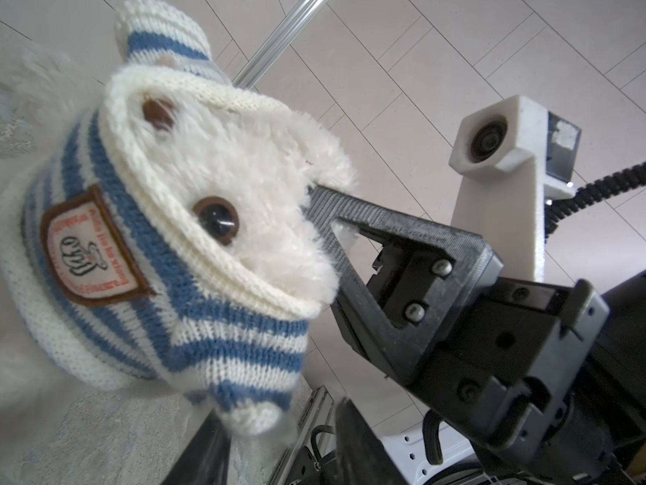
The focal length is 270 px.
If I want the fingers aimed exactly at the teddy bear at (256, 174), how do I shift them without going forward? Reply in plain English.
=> Slide 0.7 cm to the left and 7.0 cm up.
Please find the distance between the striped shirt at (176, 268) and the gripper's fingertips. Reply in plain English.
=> About 5.9 cm.
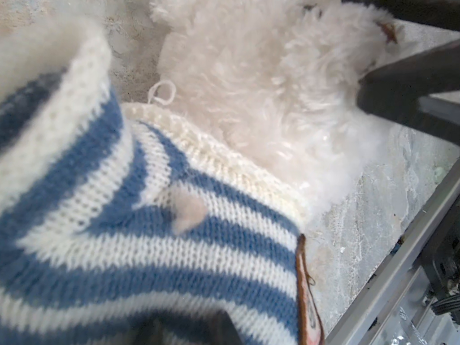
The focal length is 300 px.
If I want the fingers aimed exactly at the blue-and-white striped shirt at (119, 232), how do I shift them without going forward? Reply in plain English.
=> Slide 1.5 cm to the left and 4.0 cm up.
